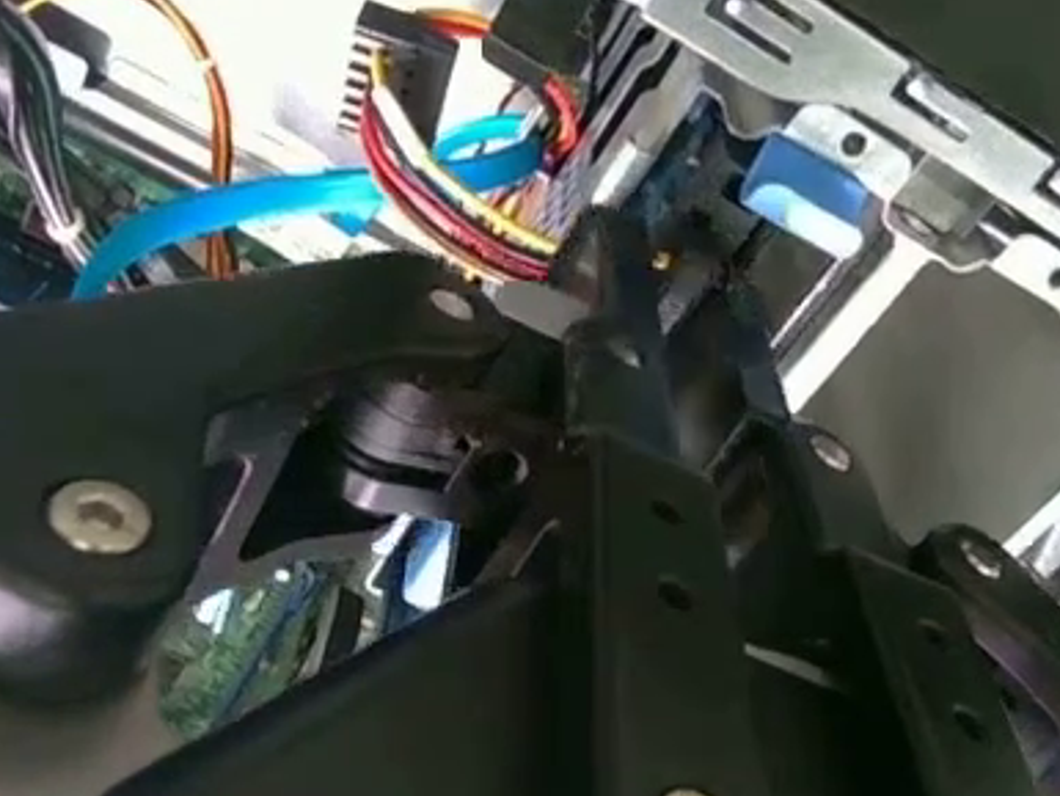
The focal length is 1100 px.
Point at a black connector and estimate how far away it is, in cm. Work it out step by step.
Position in the image: (422, 53)
Edges: (352, 64), (449, 82)
Span in pixels = sqrt((449 - 352)^2 + (82 - 64)^2) = 99 px
True span: about 1.4 cm
Distance from the camera = focal length * true span / span in pixels = 1100 * 1.4 / 99 = 15.6 cm
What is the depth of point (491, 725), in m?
0.072
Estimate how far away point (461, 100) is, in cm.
29.8
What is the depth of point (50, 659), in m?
0.065
